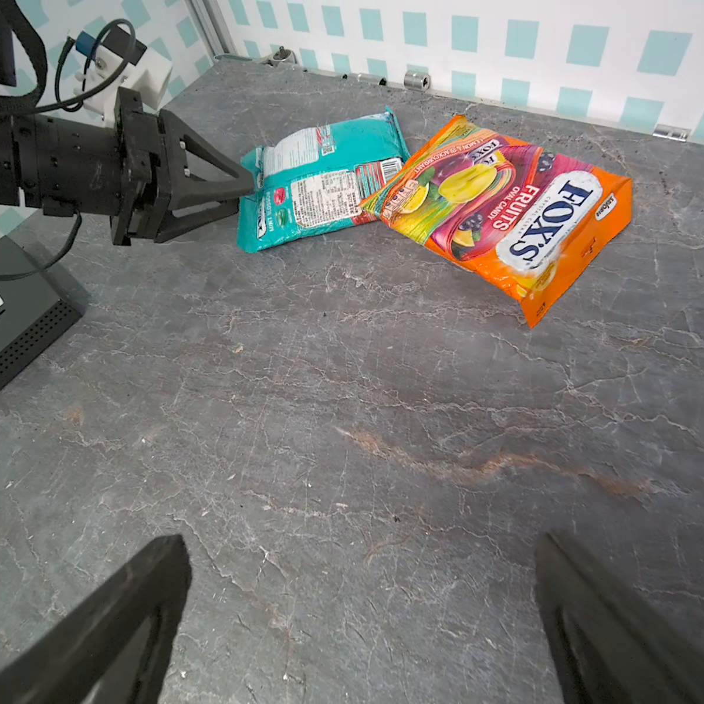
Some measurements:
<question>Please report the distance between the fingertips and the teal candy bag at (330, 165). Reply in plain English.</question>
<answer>The fingertips are 33.8 centimeters from the teal candy bag at (330, 165).</answer>
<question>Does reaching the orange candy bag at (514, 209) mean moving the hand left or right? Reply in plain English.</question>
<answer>Right, as far as I can tell.</answer>
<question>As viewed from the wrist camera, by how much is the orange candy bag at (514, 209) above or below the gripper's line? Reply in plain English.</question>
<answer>Estimate: 3.9 centimeters up.</answer>
